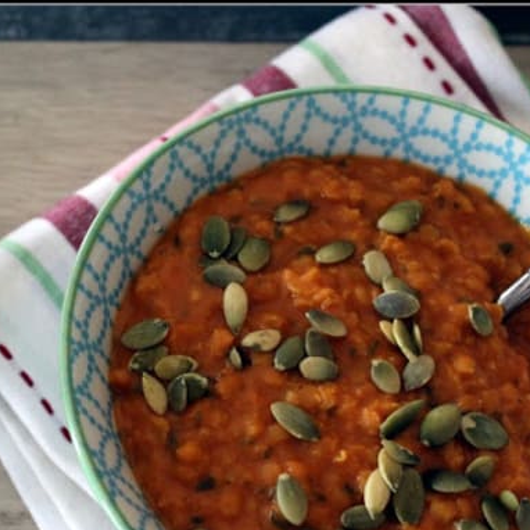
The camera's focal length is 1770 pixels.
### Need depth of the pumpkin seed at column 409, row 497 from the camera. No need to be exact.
16 in

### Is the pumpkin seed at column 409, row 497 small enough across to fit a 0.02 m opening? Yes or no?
Yes

